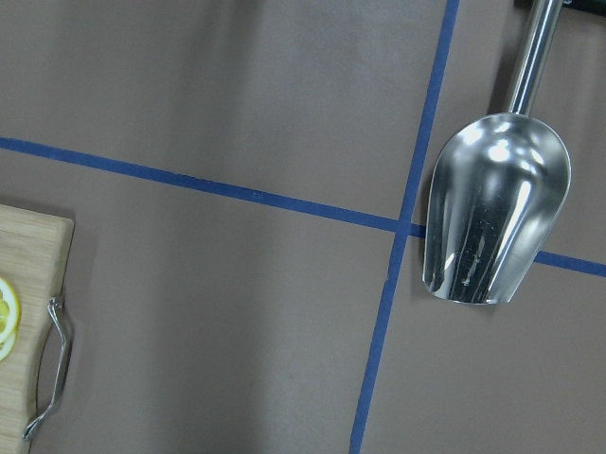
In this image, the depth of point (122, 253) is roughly 14.0 inches.
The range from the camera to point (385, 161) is 14.0 inches.
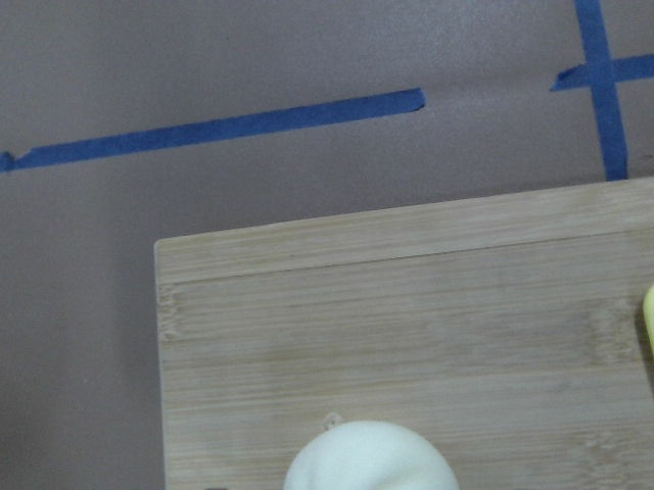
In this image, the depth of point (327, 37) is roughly 8.3 inches.
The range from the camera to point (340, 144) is 8.1 inches.
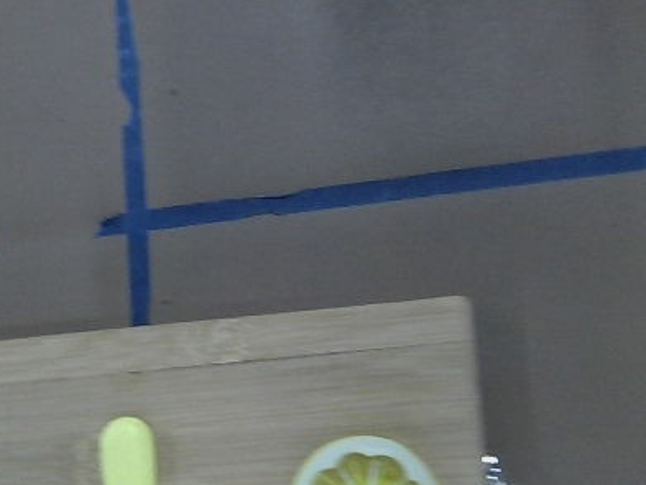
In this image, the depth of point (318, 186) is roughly 13.1 inches.
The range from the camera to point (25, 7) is 14.3 inches.
